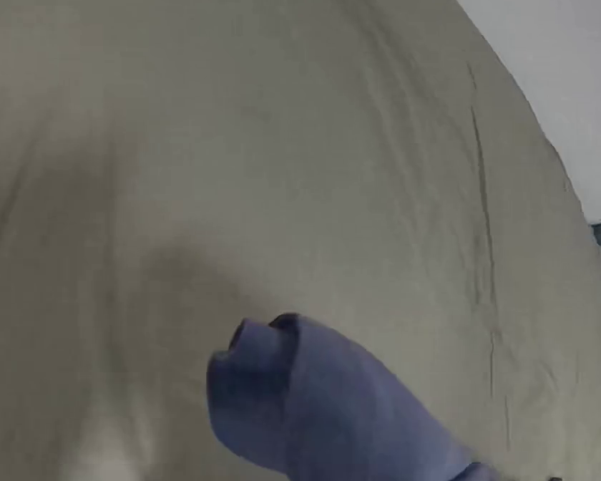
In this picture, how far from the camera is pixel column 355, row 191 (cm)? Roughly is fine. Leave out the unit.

28

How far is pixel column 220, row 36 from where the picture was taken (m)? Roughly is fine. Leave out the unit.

0.25

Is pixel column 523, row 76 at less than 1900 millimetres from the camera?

Yes.

